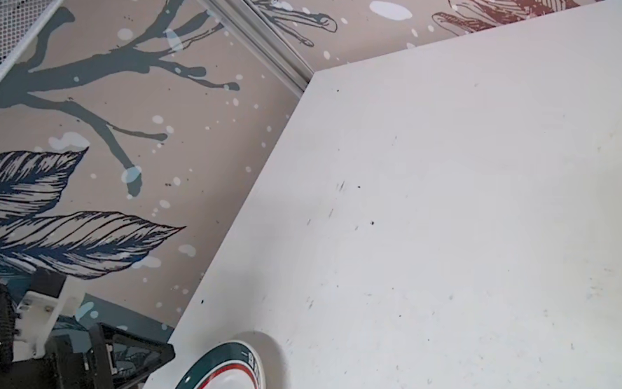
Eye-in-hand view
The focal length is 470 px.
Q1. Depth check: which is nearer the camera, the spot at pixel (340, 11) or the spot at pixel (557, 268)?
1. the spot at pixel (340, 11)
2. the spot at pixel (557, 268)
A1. 2

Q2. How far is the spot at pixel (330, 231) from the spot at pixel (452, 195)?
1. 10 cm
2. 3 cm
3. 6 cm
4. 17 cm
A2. 4

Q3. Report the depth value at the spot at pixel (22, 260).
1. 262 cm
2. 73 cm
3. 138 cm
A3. 2

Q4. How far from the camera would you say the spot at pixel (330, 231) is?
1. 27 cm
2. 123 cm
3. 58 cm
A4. 3

